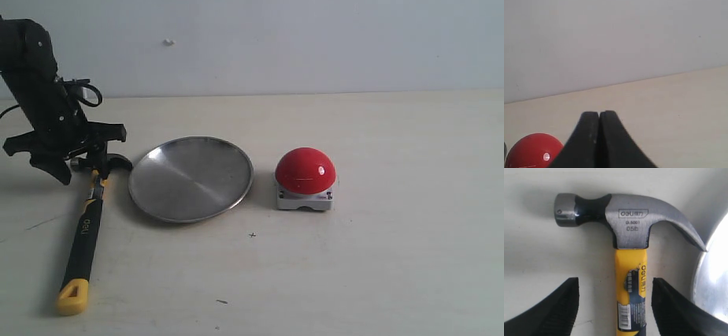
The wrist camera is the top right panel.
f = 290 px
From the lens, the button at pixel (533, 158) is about 0.42 m away.
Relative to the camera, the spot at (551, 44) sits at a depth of 0.67 m.
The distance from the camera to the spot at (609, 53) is 0.68 m.
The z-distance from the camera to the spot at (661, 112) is 0.56 m.
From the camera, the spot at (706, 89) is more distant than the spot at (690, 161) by 0.16 m.
